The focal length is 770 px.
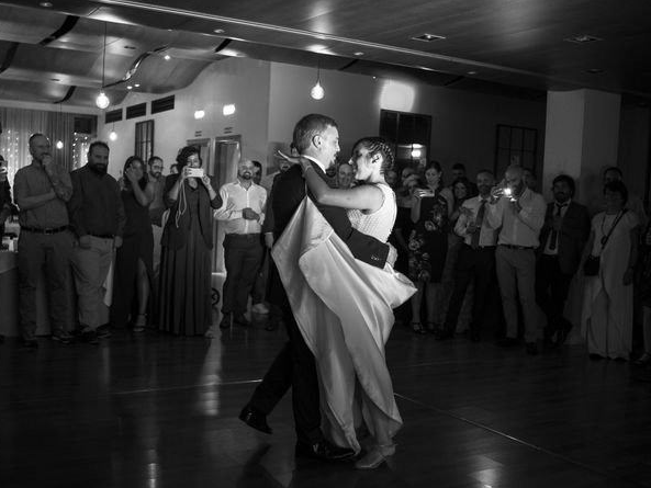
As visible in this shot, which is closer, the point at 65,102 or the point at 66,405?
the point at 66,405

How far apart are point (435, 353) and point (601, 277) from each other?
1.60 metres

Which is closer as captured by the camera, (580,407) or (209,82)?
(580,407)

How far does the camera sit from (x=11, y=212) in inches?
239

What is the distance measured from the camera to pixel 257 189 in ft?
24.9

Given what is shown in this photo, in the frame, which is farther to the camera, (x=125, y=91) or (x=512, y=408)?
(x=125, y=91)

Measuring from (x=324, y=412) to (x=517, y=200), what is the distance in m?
3.97

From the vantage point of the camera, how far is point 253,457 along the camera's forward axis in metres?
3.57

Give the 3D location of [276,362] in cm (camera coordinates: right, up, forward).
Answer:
(-24, -57, 371)

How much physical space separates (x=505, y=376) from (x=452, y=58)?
3225 millimetres

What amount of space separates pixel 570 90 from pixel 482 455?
5.90 metres

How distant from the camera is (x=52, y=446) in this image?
11.7ft

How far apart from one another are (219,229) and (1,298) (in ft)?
19.7

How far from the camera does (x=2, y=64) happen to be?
40.1ft

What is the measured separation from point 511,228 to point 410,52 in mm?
1880

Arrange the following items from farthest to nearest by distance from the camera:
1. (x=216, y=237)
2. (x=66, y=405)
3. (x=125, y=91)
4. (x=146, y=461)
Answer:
1. (x=125, y=91)
2. (x=216, y=237)
3. (x=66, y=405)
4. (x=146, y=461)

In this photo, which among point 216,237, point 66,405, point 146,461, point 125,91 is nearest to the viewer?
point 146,461

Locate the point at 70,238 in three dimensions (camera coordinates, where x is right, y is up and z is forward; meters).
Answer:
(-2.01, 0.04, 6.10)

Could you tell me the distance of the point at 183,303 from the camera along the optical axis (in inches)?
263

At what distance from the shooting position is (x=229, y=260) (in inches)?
289

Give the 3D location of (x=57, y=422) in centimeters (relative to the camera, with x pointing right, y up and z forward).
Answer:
(-137, -92, 395)

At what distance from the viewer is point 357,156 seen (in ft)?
12.1

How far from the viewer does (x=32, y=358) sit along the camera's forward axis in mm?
5498
